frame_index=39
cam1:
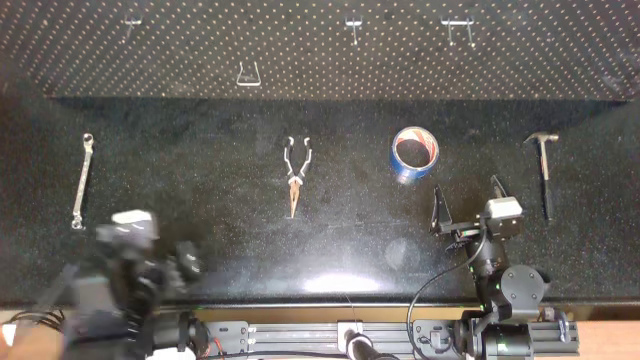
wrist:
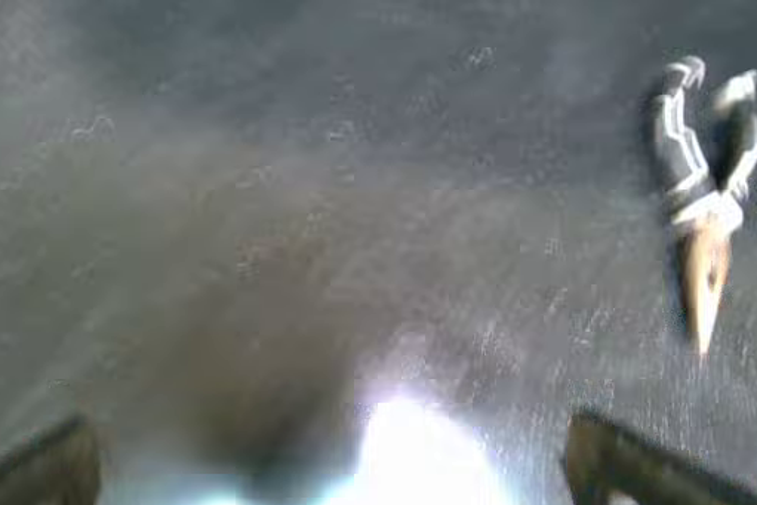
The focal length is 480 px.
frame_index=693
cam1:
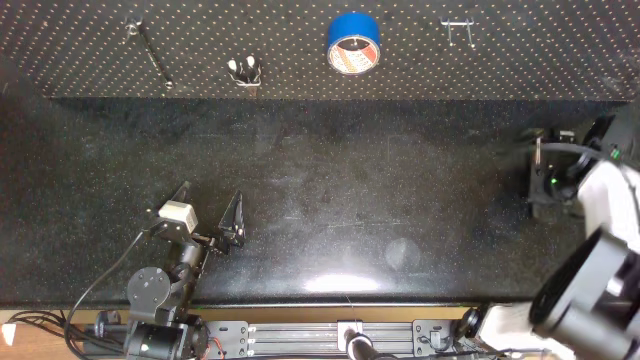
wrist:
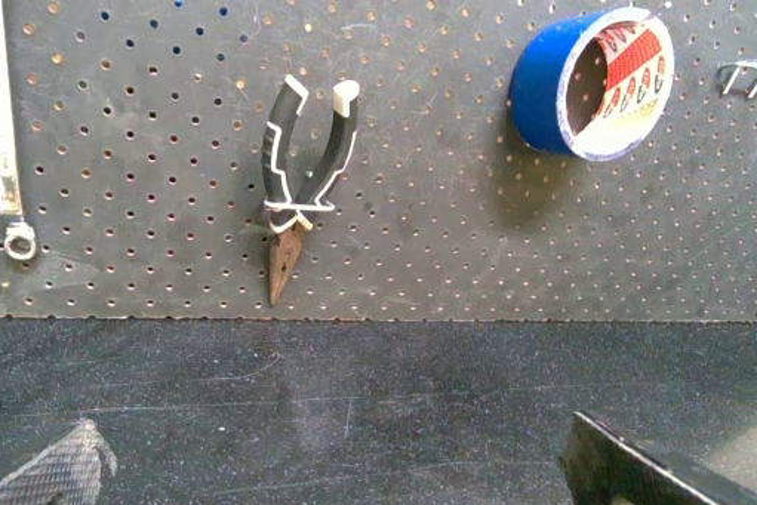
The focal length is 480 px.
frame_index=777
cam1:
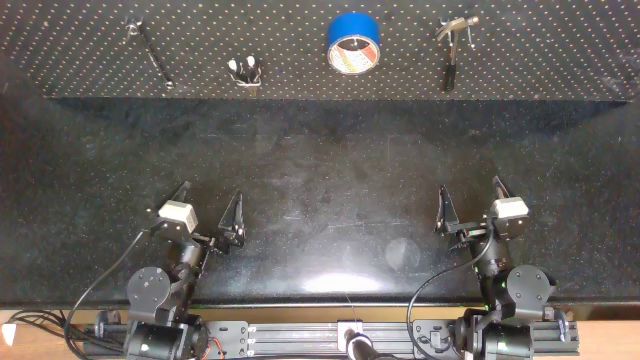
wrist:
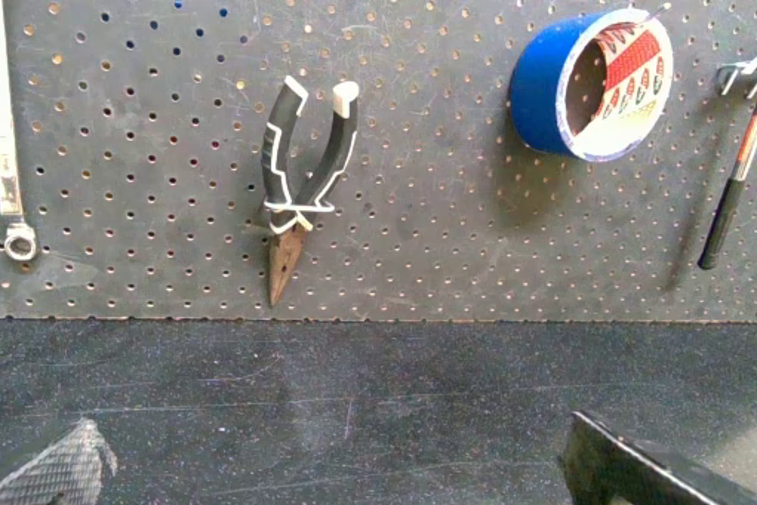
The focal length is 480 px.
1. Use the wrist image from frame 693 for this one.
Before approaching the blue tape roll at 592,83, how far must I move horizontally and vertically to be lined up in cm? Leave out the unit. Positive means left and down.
(-17.7, -3.9)
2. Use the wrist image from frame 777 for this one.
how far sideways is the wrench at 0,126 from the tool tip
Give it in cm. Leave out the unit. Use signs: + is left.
+19.7
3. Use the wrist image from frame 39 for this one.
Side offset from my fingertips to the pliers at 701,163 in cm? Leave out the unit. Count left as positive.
-22.5
